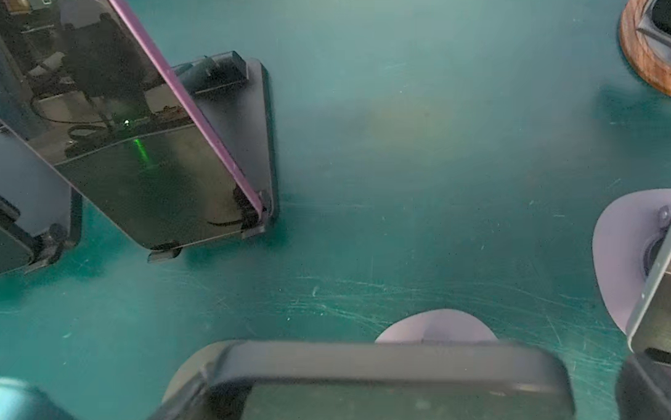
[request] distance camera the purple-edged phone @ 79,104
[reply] 19.9 cm or so.
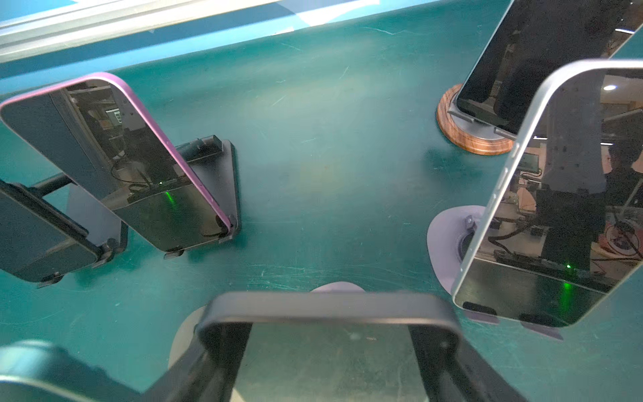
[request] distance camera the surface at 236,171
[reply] 27.0 cm or so.
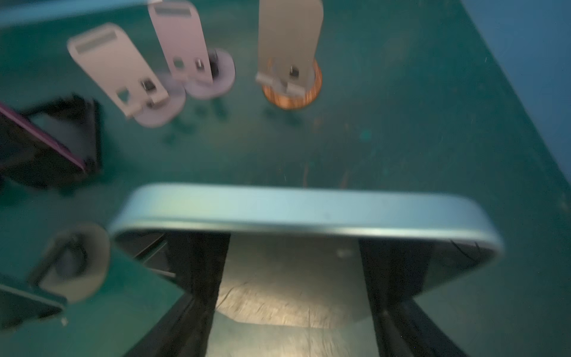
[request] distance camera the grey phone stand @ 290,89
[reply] 25.9 cm or so.
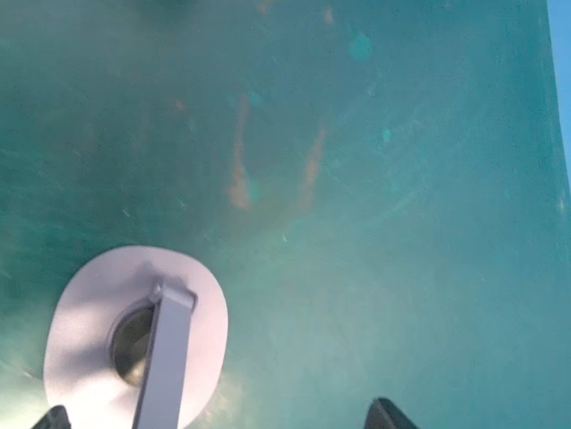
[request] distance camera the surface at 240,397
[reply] 18.4 cm or so.
